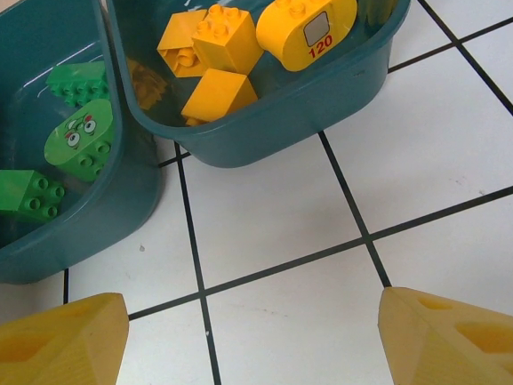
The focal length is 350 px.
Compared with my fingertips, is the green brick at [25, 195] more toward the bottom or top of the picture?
top
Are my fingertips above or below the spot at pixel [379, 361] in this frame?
above
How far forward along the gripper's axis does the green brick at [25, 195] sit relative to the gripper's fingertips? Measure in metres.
approx. 0.148 m
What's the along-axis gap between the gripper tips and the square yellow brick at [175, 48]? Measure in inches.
approx. 8.1 in
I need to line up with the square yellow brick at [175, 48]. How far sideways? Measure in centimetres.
5.3 cm left
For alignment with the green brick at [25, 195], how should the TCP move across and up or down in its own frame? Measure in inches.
6.2 in left and 1.9 in down
